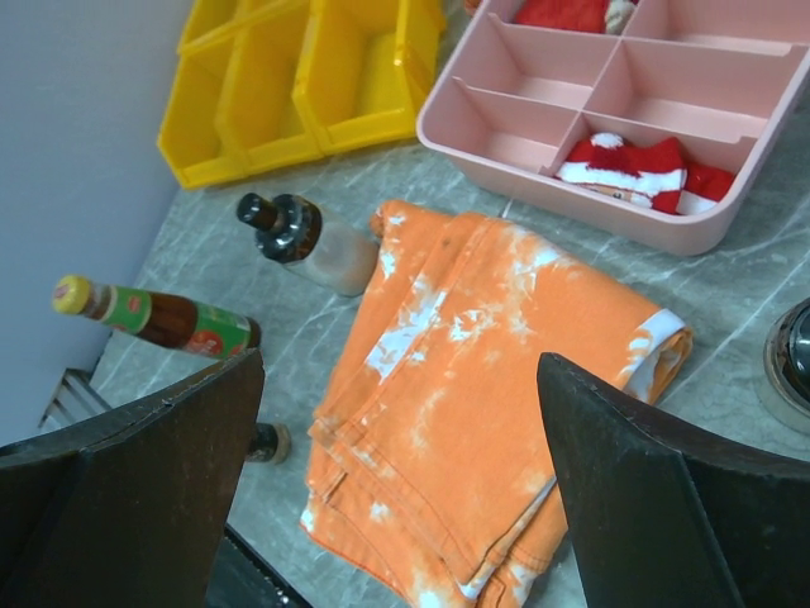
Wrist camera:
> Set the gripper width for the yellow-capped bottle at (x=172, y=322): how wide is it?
45 mm
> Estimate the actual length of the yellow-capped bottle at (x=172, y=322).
192 mm
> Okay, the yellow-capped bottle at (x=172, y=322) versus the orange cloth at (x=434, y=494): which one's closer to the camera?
The orange cloth
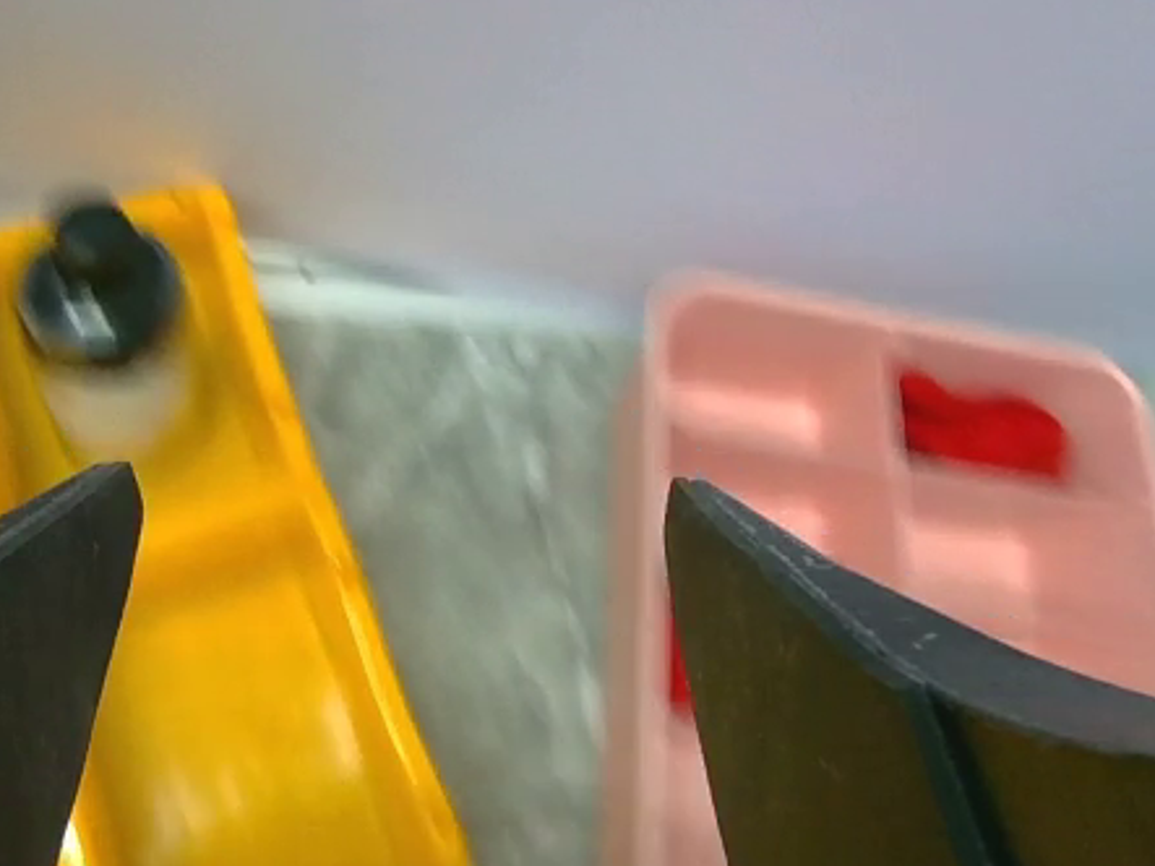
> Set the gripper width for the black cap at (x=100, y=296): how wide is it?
50 mm
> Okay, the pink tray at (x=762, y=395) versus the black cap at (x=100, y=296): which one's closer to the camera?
The black cap
